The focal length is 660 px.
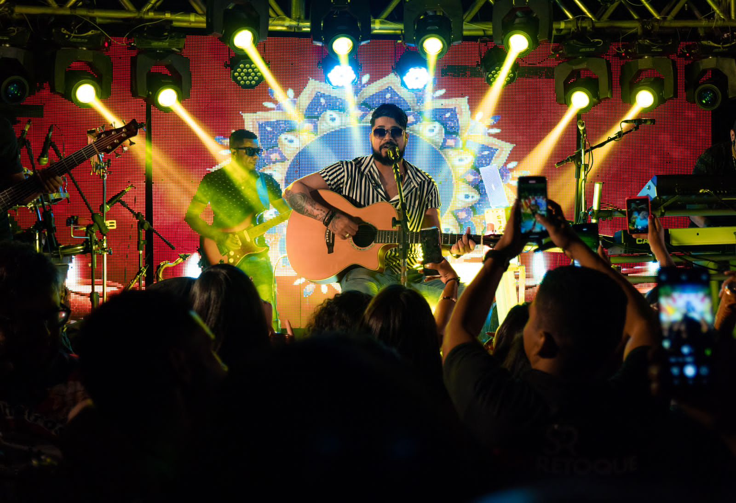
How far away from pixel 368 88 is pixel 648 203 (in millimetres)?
5553

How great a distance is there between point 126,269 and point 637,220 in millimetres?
6337

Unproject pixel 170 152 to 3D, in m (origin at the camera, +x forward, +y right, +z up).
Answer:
(7.96, -2.37, 1.19)

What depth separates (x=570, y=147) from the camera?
823 cm

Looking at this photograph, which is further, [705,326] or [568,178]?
[568,178]

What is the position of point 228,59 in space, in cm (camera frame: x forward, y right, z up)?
(807, -170, 234)

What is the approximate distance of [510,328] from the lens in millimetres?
2605

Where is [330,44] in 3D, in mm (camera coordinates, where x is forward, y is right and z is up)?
(6727, -385, 2104)

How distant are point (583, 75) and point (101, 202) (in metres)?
6.14

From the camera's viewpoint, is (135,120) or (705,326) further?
(135,120)

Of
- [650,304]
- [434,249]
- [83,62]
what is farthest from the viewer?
[83,62]

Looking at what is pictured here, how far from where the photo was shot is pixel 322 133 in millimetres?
8070

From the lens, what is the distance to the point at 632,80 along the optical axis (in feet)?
25.7

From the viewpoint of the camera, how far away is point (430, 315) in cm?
227

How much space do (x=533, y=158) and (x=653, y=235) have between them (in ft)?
18.5

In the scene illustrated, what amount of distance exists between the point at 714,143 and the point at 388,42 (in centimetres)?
427

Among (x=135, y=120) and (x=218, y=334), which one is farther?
(x=135, y=120)

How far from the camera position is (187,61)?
748cm

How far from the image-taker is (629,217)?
10.5ft

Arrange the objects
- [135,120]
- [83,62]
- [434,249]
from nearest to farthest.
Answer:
[434,249]
[135,120]
[83,62]

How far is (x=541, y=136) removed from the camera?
8234 millimetres

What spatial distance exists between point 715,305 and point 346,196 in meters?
3.10

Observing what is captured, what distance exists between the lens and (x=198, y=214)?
267 inches
